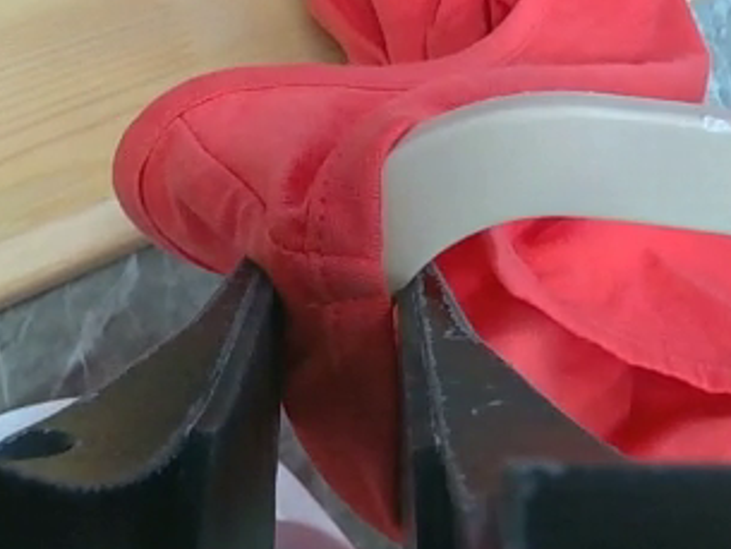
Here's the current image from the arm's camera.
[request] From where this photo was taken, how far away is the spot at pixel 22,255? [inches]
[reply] Around 10.4 in
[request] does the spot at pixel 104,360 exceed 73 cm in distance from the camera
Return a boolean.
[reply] False
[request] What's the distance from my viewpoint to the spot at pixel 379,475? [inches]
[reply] Around 5.7 in
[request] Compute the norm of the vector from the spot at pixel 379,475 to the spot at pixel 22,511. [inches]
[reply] Around 4.0 in
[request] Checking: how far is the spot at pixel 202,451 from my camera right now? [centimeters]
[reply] Around 8.5 cm
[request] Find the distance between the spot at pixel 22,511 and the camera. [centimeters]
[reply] Around 4.7 cm
